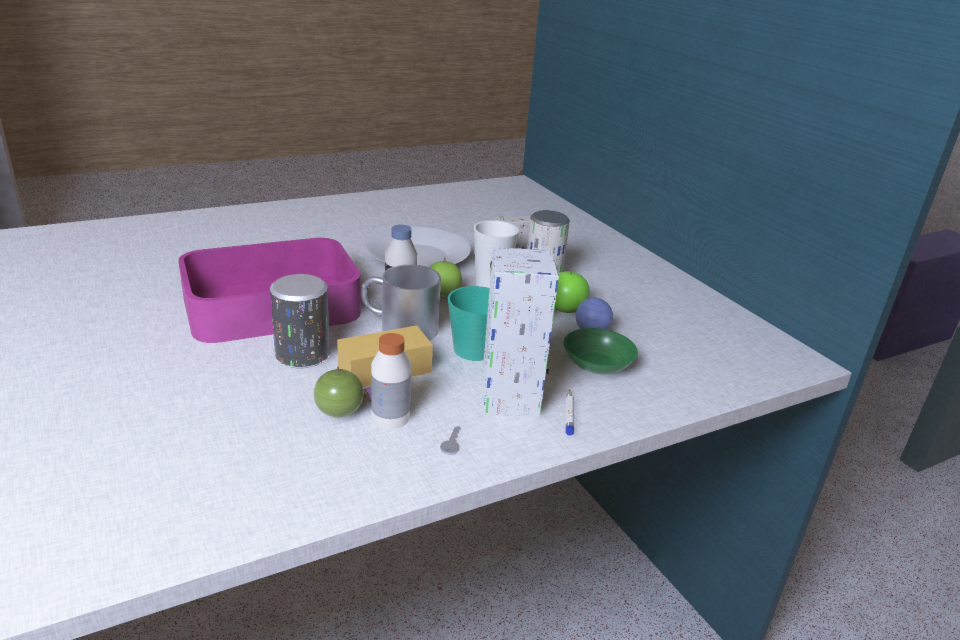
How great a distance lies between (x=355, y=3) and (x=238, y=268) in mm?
2991

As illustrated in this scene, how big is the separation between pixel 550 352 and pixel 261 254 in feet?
1.611

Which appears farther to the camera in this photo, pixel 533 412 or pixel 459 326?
pixel 459 326

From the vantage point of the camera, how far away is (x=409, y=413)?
91.7 centimetres

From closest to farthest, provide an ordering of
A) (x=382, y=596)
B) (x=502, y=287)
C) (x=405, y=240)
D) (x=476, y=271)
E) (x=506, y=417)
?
(x=502, y=287), (x=506, y=417), (x=405, y=240), (x=476, y=271), (x=382, y=596)

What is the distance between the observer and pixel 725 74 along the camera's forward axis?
1209mm

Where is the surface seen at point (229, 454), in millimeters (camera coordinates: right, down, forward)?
(-285, 153, 842)

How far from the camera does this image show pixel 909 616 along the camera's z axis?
1545mm

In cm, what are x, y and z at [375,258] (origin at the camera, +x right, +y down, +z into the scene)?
(-18.8, -11.0, 132.9)

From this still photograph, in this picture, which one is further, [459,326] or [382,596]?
[382,596]

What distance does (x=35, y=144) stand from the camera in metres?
3.365

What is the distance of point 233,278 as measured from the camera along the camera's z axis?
1.190 metres

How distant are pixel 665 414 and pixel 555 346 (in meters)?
0.204

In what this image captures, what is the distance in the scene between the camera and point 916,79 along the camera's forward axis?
3.084ft

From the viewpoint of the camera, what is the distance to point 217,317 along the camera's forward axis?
40.49 inches

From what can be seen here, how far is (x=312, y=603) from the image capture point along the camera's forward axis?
57.88 inches

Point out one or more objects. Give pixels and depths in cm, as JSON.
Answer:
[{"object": "can", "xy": [300, 320], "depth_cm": 96.5}, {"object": "mug", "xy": [407, 301], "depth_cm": 104.5}]

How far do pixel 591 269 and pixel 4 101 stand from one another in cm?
307.9
